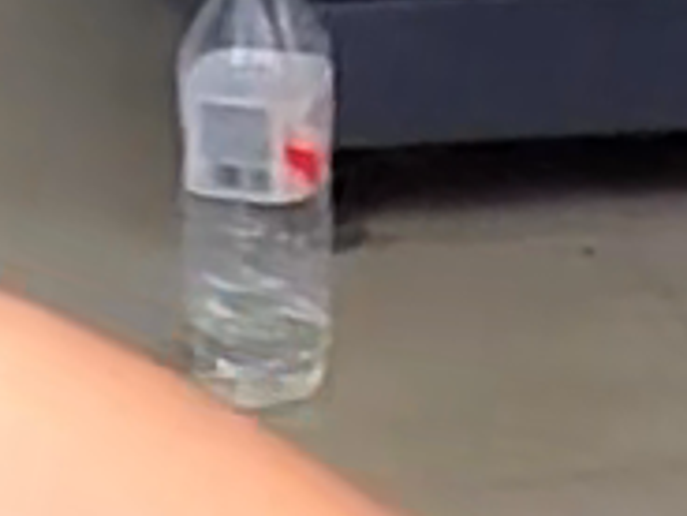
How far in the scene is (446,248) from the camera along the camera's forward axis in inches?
45.28

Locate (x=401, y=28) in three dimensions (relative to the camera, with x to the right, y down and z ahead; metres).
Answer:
(0.029, -0.117, 1.102)

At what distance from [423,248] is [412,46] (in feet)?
0.361

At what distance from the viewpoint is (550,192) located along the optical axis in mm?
1164

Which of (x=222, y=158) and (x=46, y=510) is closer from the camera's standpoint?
(x=46, y=510)

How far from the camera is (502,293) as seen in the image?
1135mm

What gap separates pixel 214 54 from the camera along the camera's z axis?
0.953 m

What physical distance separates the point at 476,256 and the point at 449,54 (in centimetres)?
11.1

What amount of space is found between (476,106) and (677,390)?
7.75 inches

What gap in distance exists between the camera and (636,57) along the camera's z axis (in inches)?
44.52

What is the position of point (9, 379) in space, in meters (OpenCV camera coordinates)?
(-0.042, 0.015, 0.273)

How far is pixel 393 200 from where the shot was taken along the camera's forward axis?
45.80 inches

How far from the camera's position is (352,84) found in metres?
1.122

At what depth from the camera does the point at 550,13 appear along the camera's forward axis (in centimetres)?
109.8

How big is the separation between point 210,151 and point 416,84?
21.0cm

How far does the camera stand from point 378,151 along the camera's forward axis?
1142mm

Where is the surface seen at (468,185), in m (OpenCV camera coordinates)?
(0.066, -0.039, 1.163)

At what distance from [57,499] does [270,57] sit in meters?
0.699

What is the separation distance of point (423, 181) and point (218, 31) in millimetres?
239
